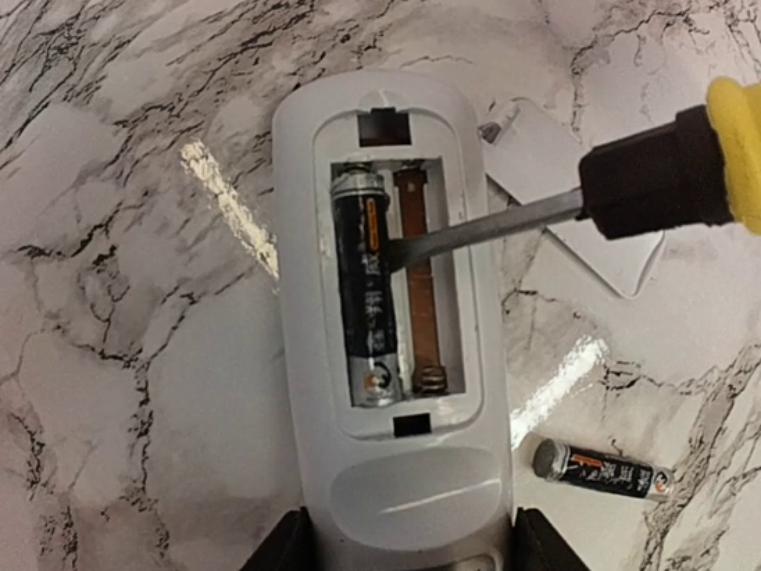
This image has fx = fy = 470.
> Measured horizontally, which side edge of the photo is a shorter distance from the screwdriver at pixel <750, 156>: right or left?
right
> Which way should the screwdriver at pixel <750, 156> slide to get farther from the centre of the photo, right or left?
right
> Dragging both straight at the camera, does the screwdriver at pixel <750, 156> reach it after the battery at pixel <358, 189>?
no
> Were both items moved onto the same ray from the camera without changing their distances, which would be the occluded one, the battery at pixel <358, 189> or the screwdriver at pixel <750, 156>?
the battery
